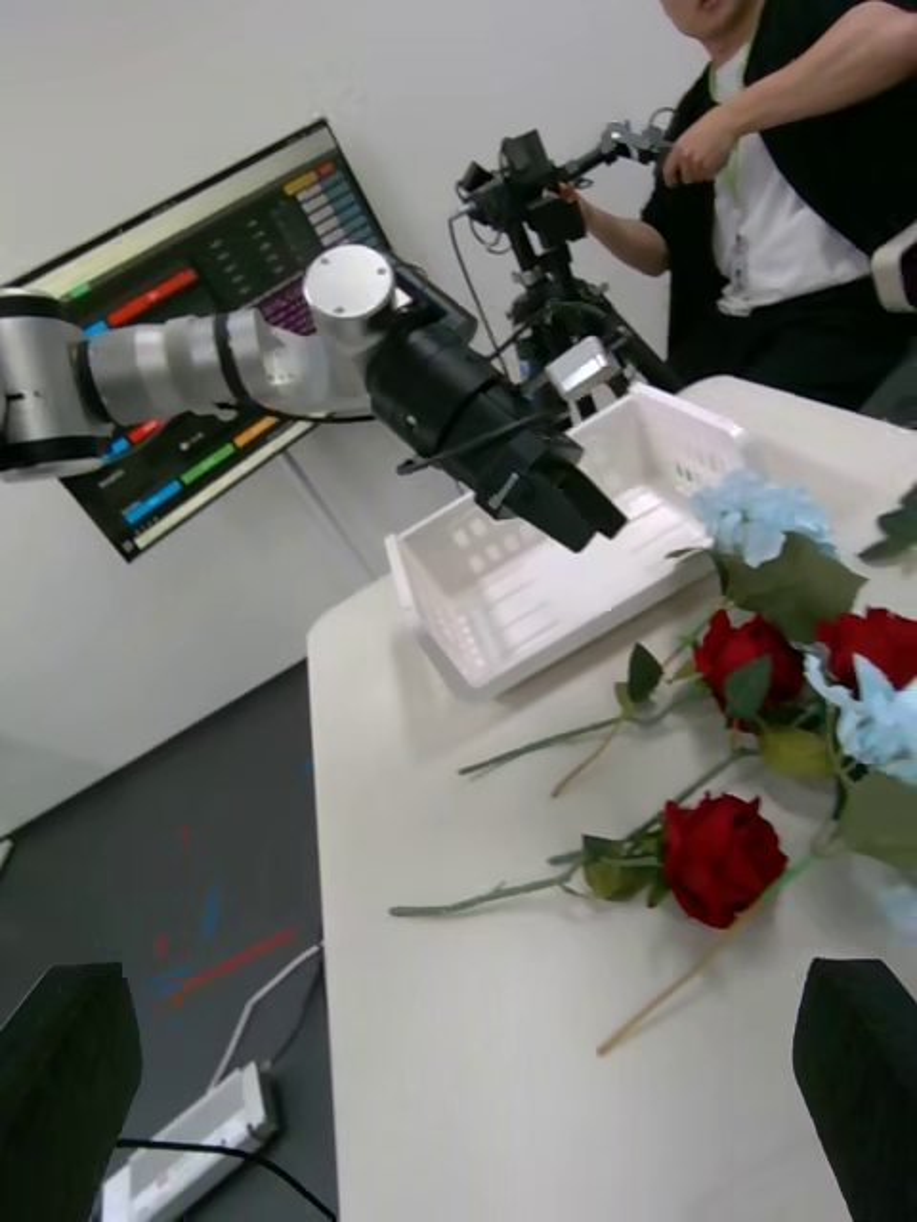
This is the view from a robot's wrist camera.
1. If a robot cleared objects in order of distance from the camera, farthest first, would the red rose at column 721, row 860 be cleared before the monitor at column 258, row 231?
No
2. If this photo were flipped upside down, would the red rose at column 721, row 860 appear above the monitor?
Yes
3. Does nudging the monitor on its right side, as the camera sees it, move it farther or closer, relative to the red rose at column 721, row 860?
Farther
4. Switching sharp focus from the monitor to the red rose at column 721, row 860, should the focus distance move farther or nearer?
Nearer
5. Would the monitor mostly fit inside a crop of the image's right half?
No
